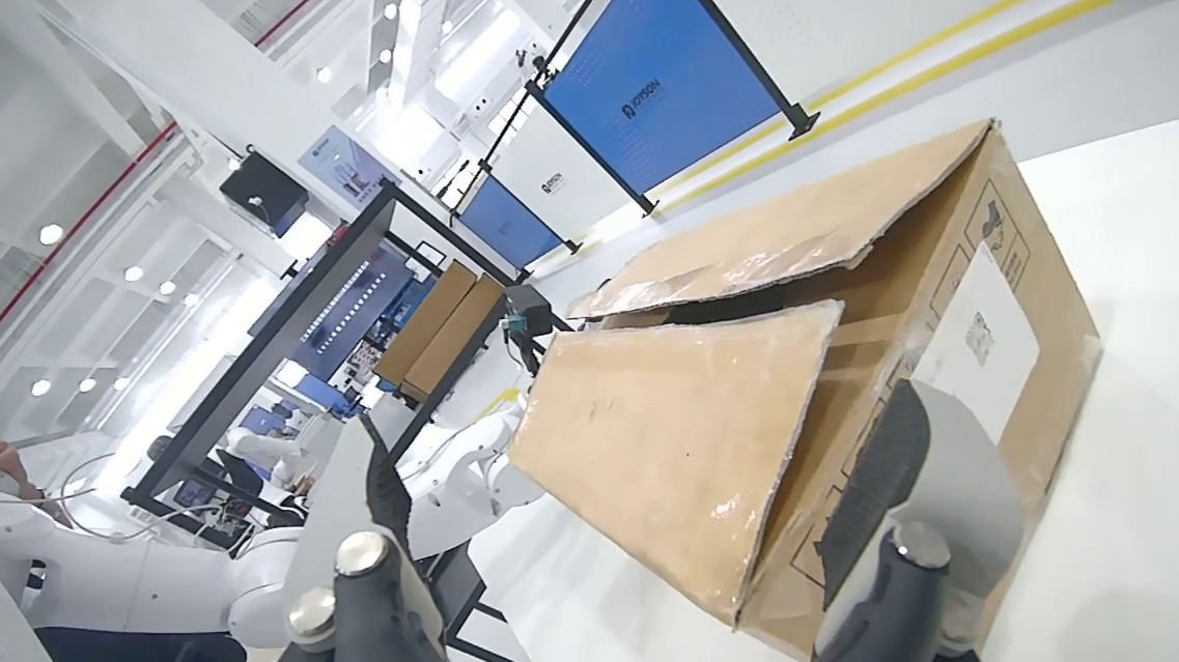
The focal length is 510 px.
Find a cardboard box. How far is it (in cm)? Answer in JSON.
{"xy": [702, 426], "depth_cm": 23.3}
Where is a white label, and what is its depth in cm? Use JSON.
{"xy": [979, 357], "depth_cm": 22.1}
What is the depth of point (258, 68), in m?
3.447
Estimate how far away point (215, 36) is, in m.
3.311
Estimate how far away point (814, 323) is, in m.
0.198
